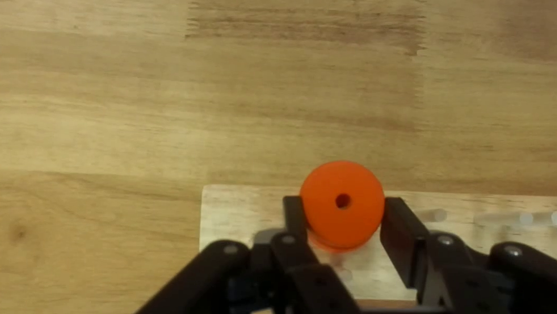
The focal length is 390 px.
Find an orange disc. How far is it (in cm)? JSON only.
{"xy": [342, 224], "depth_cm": 15.9}
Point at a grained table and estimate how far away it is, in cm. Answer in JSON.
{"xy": [92, 119], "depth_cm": 20.4}
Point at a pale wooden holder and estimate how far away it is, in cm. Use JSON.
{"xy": [228, 213], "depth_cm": 20.0}
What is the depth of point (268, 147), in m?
0.207
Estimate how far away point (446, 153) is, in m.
0.212
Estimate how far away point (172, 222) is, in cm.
19.8
